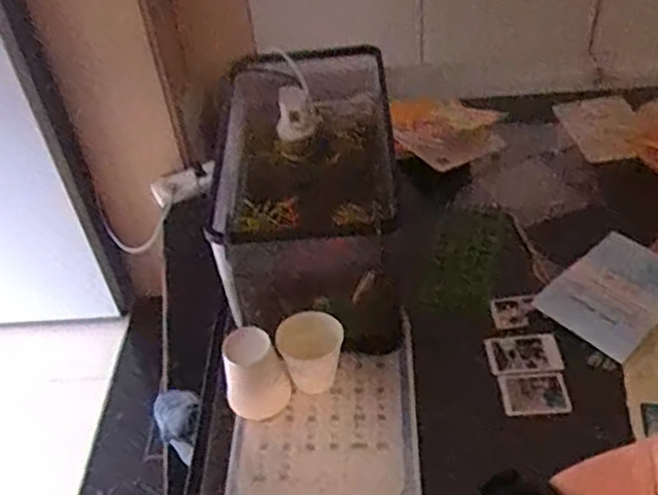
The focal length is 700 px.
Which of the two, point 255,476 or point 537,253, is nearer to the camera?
point 255,476

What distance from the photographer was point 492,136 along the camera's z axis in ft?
4.059

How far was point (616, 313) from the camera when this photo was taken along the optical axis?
903 millimetres

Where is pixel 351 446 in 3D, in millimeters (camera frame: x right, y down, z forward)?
(26, 230, 806)

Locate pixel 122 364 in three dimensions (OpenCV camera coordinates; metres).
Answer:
(-0.649, 0.367, 2.182)

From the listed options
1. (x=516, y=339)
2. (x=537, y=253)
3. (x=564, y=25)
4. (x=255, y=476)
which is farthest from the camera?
(x=564, y=25)

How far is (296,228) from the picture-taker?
0.831 metres

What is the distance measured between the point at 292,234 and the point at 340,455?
0.264m

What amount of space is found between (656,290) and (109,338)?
1649mm

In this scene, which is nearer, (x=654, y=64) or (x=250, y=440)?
(x=250, y=440)

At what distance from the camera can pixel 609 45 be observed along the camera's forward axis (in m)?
2.019

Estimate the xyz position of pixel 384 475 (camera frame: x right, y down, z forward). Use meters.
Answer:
(0.063, 0.260, 0.793)

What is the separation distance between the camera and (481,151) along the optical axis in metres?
1.223

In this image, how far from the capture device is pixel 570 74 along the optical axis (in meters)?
2.043

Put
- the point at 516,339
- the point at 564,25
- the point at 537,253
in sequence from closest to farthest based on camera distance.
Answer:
the point at 516,339, the point at 537,253, the point at 564,25

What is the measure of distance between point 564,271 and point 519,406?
0.786ft

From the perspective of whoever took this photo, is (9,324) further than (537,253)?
Yes

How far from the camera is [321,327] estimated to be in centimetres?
83.8

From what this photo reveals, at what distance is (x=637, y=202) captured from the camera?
42.68 inches

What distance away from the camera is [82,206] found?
5.413 feet

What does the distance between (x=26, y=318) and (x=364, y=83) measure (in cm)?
137.5

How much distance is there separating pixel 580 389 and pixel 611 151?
0.499 m

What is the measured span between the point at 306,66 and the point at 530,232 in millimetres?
423
